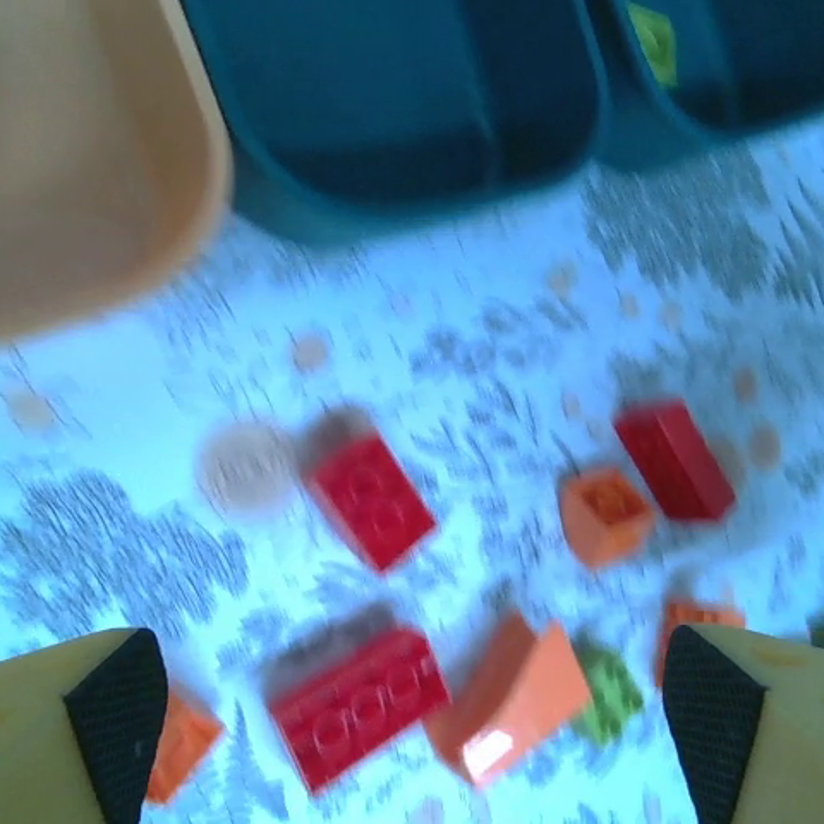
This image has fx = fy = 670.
1. The red plastic lego brick at (378, 694) is the destination. Which way should the orange lego at (526, 687) be pushed: left or right?
left
2. What lateral direction should the gripper take to approach the orange brick at (191, 730)?
left
